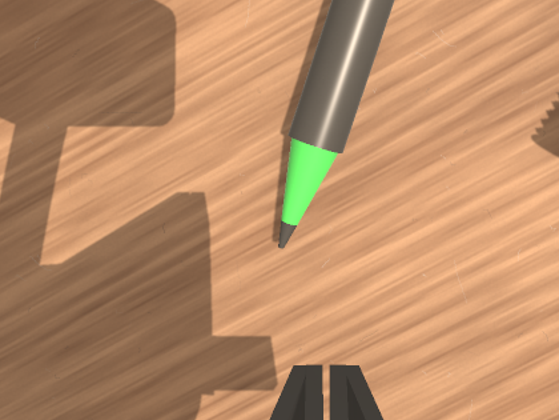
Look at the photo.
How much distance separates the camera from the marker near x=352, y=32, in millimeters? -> 204 millimeters
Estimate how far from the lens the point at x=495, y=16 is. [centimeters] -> 21.7 centimeters
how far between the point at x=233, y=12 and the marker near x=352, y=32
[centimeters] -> 4.2 centimeters
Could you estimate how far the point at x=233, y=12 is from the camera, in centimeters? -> 22.3 centimeters
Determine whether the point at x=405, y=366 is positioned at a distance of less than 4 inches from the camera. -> No
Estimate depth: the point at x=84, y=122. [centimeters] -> 23.3 centimeters
